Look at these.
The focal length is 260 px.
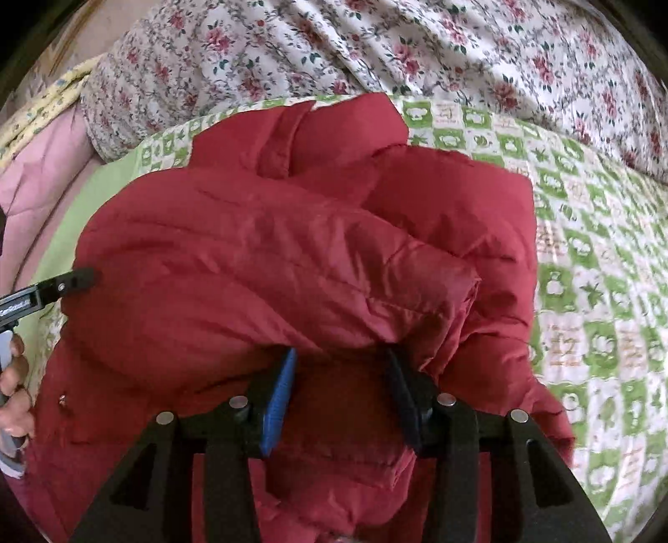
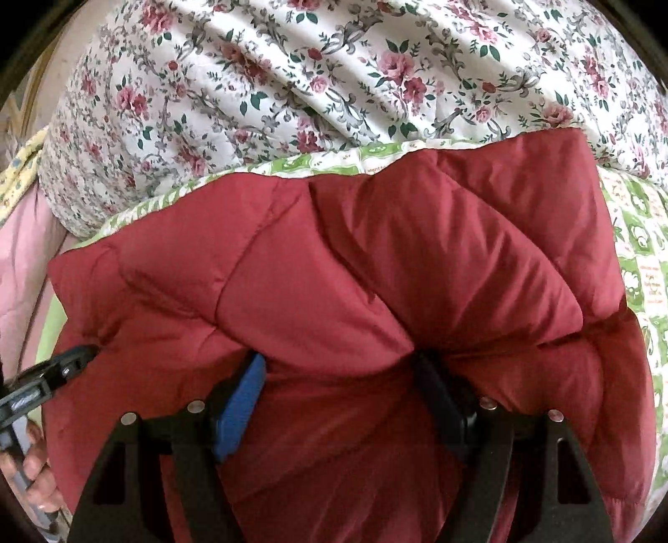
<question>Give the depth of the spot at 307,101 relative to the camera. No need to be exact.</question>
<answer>About 172 millimetres.</answer>
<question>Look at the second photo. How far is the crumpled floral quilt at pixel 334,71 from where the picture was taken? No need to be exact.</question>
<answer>About 152 millimetres.</answer>
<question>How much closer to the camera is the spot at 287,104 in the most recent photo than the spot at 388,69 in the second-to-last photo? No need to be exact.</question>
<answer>71 millimetres.</answer>
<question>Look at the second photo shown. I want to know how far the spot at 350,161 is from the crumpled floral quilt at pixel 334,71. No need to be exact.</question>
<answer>About 81 millimetres.</answer>
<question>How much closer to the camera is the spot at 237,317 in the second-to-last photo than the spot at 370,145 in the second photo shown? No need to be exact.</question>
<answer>89 millimetres.</answer>
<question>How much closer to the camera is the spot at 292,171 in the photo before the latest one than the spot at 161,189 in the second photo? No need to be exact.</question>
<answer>39 millimetres.</answer>
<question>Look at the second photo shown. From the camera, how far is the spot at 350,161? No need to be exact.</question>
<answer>About 198 millimetres.</answer>
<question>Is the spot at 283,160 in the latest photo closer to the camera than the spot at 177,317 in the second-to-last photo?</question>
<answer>No.</answer>
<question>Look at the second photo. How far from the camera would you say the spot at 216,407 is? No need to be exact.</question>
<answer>About 71 millimetres.</answer>
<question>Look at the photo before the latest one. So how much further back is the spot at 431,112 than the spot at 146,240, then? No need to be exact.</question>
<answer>About 139 millimetres.</answer>
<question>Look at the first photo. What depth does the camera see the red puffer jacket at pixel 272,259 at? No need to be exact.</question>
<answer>About 111 millimetres.</answer>
